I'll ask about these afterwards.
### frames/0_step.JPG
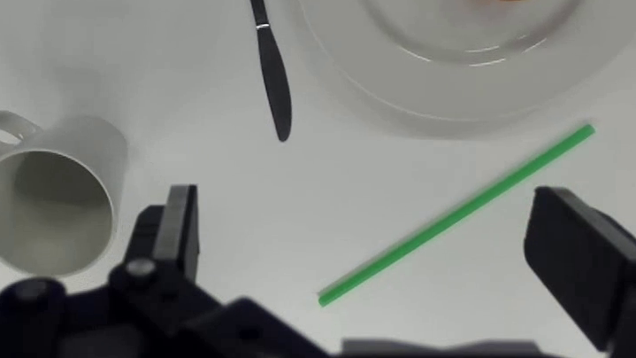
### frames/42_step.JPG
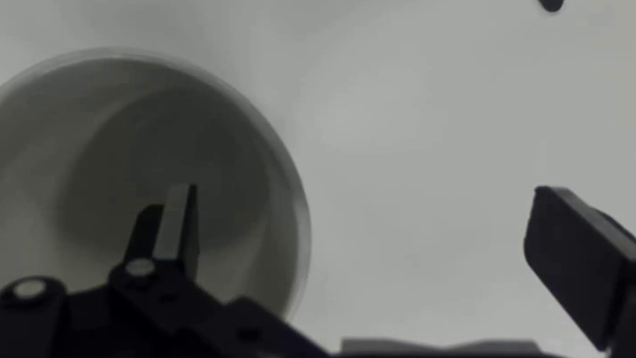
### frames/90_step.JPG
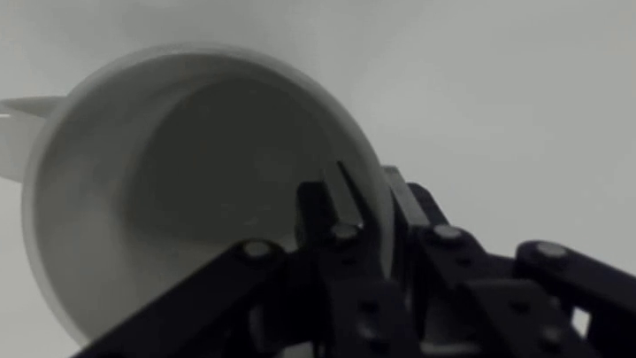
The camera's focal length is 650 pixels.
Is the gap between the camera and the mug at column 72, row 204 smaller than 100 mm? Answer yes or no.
No.
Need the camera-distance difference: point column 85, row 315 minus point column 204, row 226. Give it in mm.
-59 mm.
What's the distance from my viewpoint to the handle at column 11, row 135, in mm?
187 mm.
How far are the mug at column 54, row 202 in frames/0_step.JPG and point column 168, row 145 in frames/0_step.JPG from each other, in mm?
90 mm.
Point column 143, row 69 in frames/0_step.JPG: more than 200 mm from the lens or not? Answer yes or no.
Yes.
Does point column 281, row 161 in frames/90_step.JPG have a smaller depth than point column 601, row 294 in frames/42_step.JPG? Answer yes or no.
No.
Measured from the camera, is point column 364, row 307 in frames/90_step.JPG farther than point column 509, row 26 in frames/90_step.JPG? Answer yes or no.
No.
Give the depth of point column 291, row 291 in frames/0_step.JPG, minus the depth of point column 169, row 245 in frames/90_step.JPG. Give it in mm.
305 mm.
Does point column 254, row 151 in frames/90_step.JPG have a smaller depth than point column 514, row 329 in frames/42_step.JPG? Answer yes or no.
Yes.
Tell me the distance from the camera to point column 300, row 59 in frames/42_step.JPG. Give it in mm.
250 mm.
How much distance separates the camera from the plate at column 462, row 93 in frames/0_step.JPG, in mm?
459 mm.
